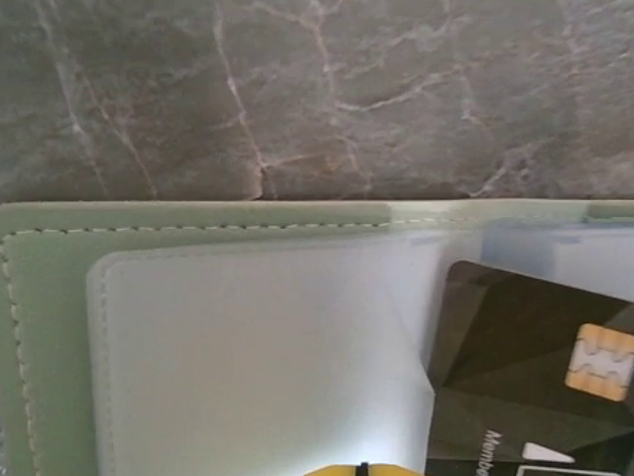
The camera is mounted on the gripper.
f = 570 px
Operator: The spot at pixel <328, 417> or the spot at pixel <154, 25>, which one's closer?
Robot: Pretty sure it's the spot at pixel <154, 25>.
Operator: The spot at pixel <618, 222> or the glossy black chip-bearing credit card near <548, 396>, which one's closer?
Robot: Pretty sure it's the glossy black chip-bearing credit card near <548, 396>.
Operator: Would you say the grey marbled tabletop near <332, 65> lies more than 0.2 m from where the camera is?
Robot: nope
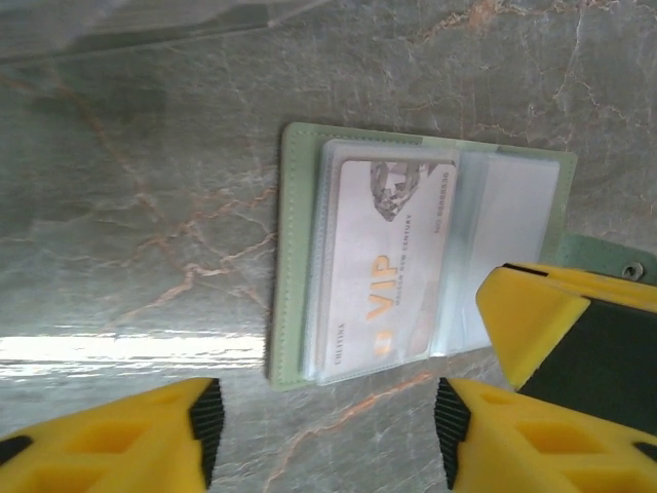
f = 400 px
Operator: The whitish VIP credit card near <385, 267> or the spot at pixel <406, 459>, which one's closer?
Robot: Pretty sure it's the whitish VIP credit card near <385, 267>.
Operator: The spot at pixel <360, 50> or the spot at pixel <635, 301>, which one's closer?
Robot: Pretty sure it's the spot at pixel <635, 301>.
Operator: Would you say the spot at pixel <256, 92> lies more than 0.2 m from where the camera is?
Robot: nope
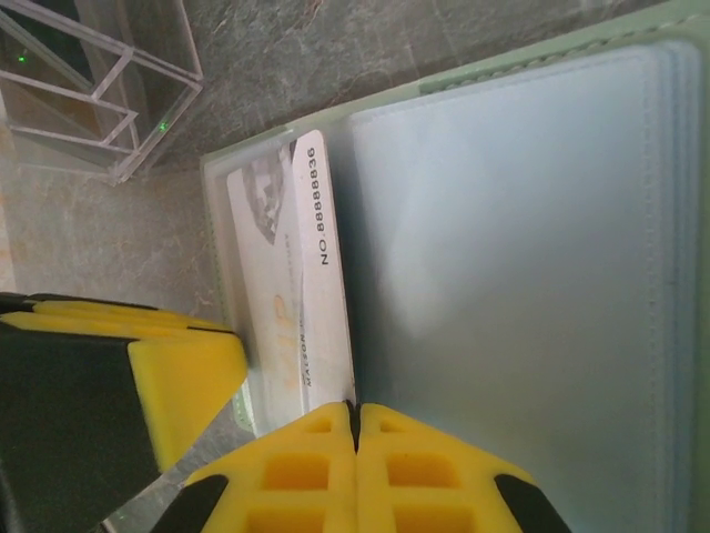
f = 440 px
Operator: The spot at pixel <312, 350> or the spot at pixel <414, 456>, which one's closer?
Robot: Pretty sure it's the spot at pixel <414, 456>.
Operator: The spot at pixel <525, 107> or the whitish VIP credit card near <291, 268>, which one's closer?
Robot: Pretty sure it's the spot at pixel <525, 107>.
Operator: Would you say the spot at pixel <421, 193> lies more than 0.046 m from where the camera is?
Robot: yep
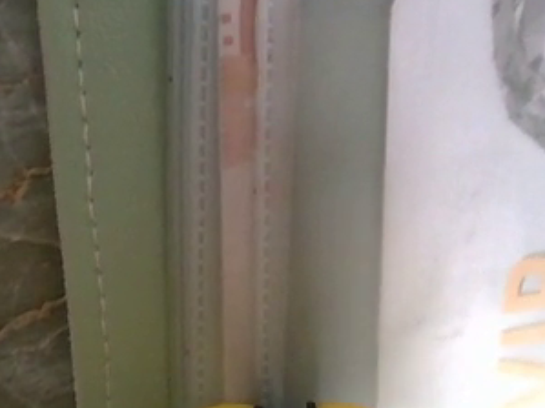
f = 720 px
Operator: Would you say the sage-green card holder near <92, 152> lies more than 0.16 m from where the camera is?
Robot: nope
